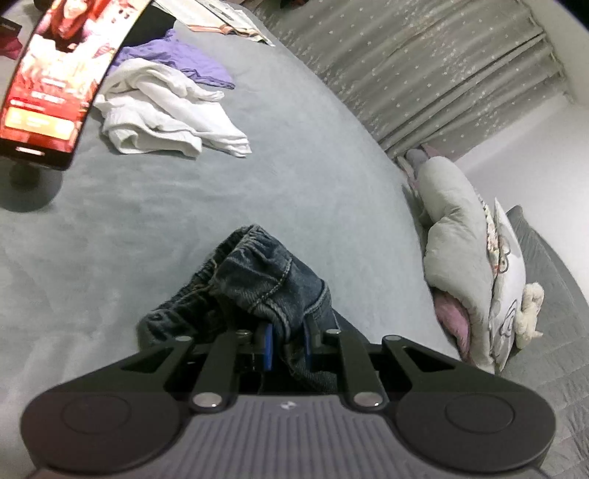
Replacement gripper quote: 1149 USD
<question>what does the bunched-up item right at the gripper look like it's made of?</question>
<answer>It looks like dark denim.</answer>
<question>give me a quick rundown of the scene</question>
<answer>A gripper is over a bed with a grey cover, with a bunched dark garment at its fingers. White and purple cloth items and a lit phone screen are toward the upper left. Pillows and a small plush toy sit on the right, with a grey curtain with a light speckled pattern behind.</answer>
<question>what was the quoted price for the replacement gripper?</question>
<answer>The quote was 1149 USD.</answer>
<question>Which is the more faraway one, the crumpled white garment near (x=165, y=118) or the purple garment near (x=184, y=59)?</question>
<answer>That's the purple garment.</answer>
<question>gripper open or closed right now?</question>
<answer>partly open, around the fabric</answer>
